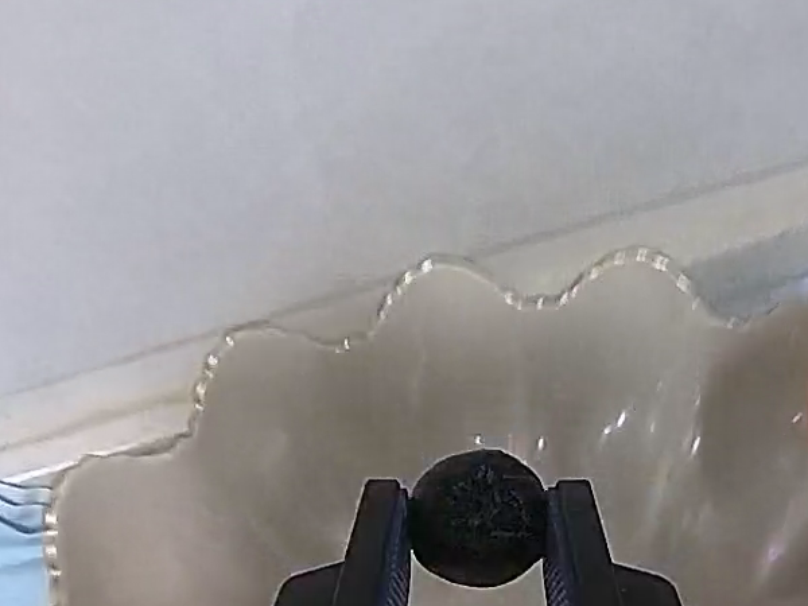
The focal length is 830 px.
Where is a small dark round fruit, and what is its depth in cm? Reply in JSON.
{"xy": [477, 517], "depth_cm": 11.3}
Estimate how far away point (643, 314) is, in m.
0.251
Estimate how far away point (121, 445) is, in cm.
23.1
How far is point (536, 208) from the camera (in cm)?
26.9
